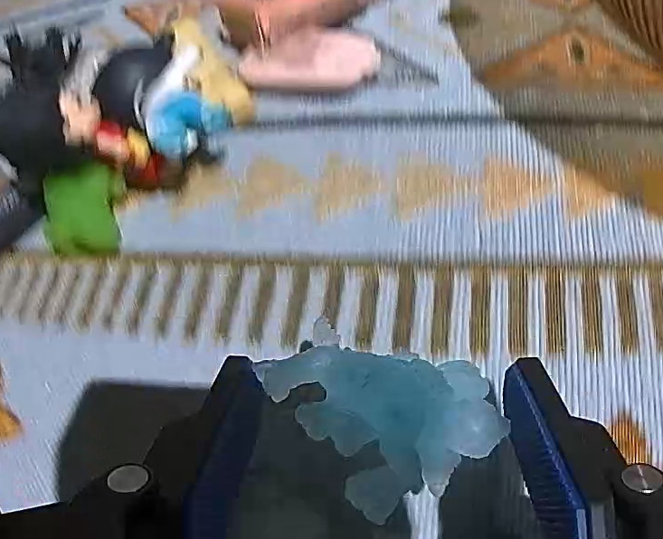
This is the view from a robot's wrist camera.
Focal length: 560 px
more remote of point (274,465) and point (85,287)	point (85,287)
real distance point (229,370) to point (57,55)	0.181 meters
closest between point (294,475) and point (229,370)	point (229,370)
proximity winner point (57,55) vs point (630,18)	point (630,18)
